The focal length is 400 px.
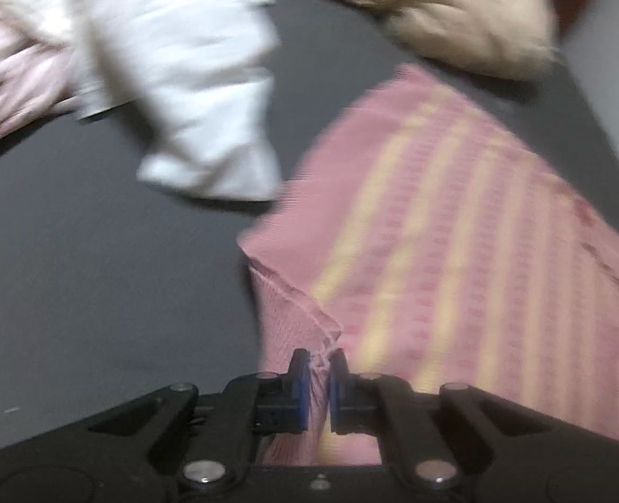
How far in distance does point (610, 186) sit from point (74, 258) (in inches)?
36.56

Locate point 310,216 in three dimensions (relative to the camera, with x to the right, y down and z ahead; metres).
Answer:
(0.001, -0.025, 0.276)

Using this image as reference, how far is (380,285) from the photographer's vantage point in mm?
270

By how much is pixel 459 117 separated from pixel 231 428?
0.480 m

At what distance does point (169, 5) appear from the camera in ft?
0.714

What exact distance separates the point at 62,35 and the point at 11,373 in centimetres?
23.1

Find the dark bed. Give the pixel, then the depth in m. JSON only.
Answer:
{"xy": [91, 301], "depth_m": 0.190}

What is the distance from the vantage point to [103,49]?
0.706 ft

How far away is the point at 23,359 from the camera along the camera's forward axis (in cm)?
15.7

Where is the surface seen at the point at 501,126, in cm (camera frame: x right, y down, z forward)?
(26.2, -17.3, 47.7)

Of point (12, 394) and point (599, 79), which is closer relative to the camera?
point (12, 394)

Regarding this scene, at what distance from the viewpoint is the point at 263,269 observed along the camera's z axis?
23.3cm

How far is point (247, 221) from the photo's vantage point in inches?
10.12

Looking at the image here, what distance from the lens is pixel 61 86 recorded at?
22.7cm

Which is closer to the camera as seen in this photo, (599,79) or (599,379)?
(599,379)

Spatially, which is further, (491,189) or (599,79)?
(599,79)

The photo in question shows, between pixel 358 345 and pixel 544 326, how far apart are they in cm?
22.3

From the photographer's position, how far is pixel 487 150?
44.9cm
